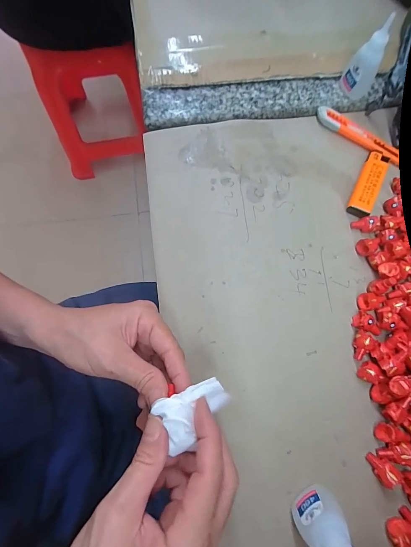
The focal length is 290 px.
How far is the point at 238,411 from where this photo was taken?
25.6 centimetres

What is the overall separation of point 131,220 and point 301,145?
0.862 m

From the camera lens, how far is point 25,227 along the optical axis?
3.550ft

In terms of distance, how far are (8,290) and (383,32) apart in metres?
0.428

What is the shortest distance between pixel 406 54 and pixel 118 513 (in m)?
0.451

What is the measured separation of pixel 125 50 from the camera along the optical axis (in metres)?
0.711

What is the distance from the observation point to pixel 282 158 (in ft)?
1.080

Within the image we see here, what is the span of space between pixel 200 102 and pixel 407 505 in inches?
17.25

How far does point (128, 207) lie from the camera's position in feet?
3.617

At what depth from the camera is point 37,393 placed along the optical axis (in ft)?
0.917

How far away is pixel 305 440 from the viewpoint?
0.249m

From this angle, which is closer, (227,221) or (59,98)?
(227,221)

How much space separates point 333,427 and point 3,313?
292 mm

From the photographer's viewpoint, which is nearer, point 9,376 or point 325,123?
point 9,376

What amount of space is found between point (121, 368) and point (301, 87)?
14.52 inches

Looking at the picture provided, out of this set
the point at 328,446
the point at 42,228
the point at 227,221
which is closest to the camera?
the point at 328,446

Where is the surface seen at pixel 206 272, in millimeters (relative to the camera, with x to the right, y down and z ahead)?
(1, -1, 288)

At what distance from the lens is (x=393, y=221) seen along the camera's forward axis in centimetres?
29.5

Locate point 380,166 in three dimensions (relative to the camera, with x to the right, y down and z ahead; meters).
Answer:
(0.189, -0.115, 0.315)

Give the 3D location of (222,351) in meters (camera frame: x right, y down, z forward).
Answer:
(0.016, 0.072, 0.269)

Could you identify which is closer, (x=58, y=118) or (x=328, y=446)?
(x=328, y=446)

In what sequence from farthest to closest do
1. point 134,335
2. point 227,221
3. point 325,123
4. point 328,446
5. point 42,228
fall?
point 42,228 → point 325,123 → point 227,221 → point 328,446 → point 134,335

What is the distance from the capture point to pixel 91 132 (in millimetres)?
1272
